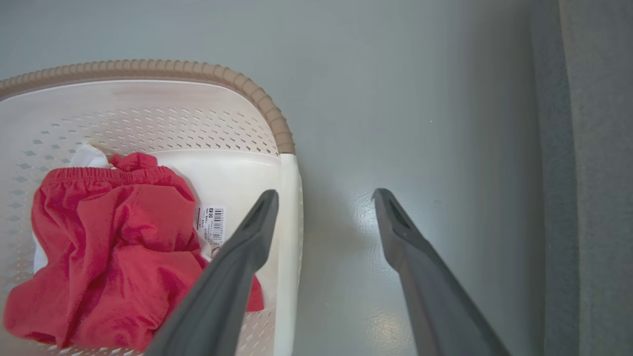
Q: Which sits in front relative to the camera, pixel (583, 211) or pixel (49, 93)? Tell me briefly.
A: Closer: pixel (583, 211)
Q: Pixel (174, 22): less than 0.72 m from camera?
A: Yes
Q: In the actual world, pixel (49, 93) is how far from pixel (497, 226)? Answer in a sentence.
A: My estimate is 0.409 m.
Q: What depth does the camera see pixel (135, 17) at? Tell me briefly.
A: About 0.351 m.
